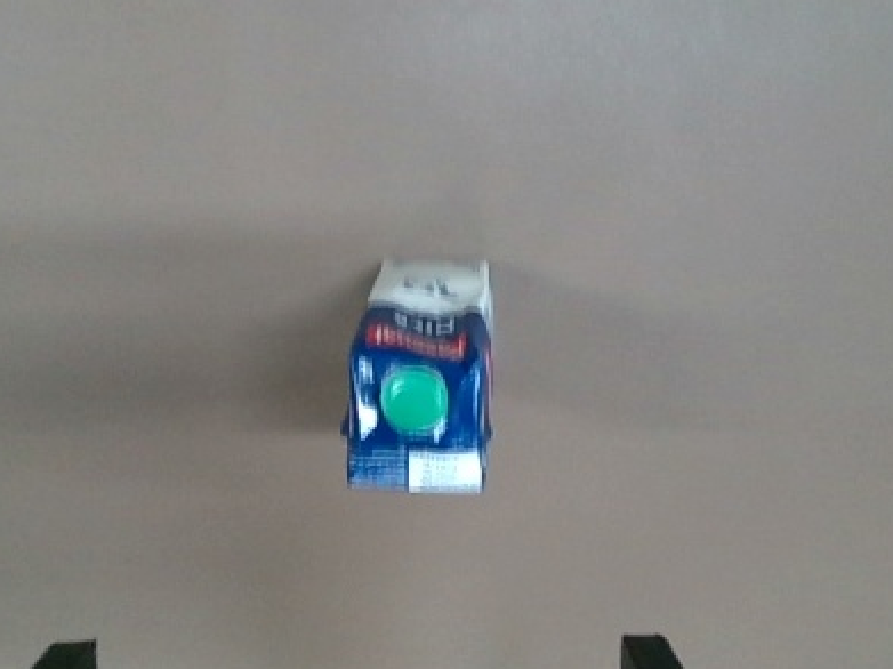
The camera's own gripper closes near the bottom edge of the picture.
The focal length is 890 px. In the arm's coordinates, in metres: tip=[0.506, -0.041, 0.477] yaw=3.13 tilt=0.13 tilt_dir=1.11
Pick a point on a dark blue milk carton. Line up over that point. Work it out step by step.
Dark blue milk carton: pixel (416, 428)
Spot straight below the gripper: (435, 255)
Gap right in the picture: about -0.002 m
Gap up in the picture: about -0.049 m
Picture right, in the arm's axes = (cos(yaw), sin(yaw)) = (cos(3.13), sin(3.13)) = (-1.000, 0.012)
Picture up, in the arm's axes = (-sin(yaw), cos(yaw)) = (-0.012, -1.000)
Move = gap right * picture right + gap up * picture up = -0.002 * (-1.000, 0.012) + (-0.049) * (-0.012, -1.000) = (0.003, 0.049) m
Goal = tip + move = (0.506, -0.041) + (0.003, 0.049) = (0.509, 0.008) m
Length of the move = sqrt(0.003^2 + 0.049^2) = 0.049 m
Lined up to begin with (within 0.02 m)? 0.049 >= 0.02, so no
